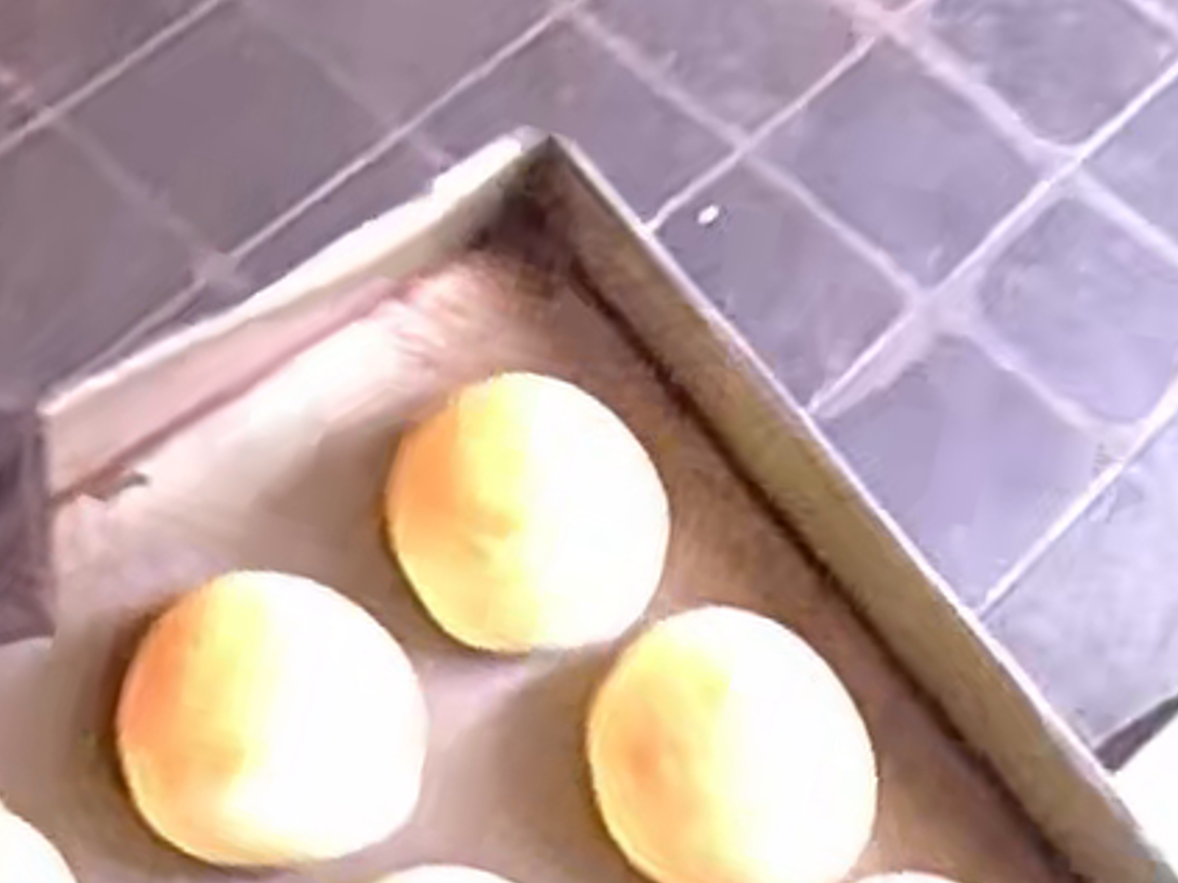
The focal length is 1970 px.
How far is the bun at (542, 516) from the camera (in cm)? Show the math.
Endpoints: (379, 516), (670, 516)
Physical size ~ 10.4 cm
Apparent size = 670 - 379 = 291 px
Distance from the camera = focal length * physical size / apparent size = 1970 * 10.4 / 291 = 70.4 cm
